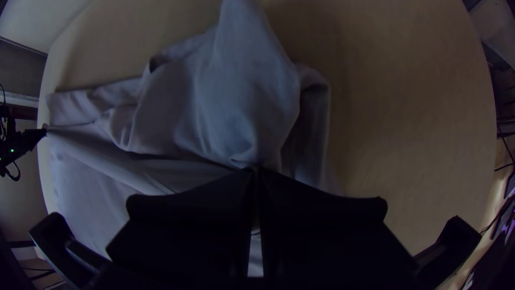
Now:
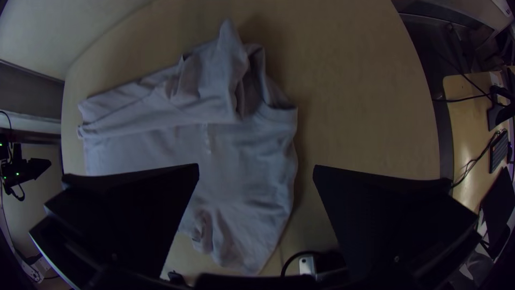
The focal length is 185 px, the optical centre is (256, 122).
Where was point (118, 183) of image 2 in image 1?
on the gripper
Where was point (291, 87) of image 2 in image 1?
[356, 177]
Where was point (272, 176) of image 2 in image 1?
out of view
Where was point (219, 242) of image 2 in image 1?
out of view
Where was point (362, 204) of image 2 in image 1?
on the gripper
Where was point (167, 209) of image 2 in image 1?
on the gripper
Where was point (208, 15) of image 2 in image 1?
out of view
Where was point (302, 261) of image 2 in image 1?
out of view
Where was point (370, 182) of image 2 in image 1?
on the gripper
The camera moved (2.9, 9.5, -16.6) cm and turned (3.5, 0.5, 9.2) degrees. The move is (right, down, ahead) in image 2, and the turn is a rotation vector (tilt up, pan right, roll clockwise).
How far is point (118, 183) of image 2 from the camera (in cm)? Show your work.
In image 1: it moves with the camera, so can't triangulate
Depth ≈ 4.7 cm
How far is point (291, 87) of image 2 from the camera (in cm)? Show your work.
In image 1: (356, 177)
Lens distortion: too large to triangulate
Depth ≈ 29.1 cm
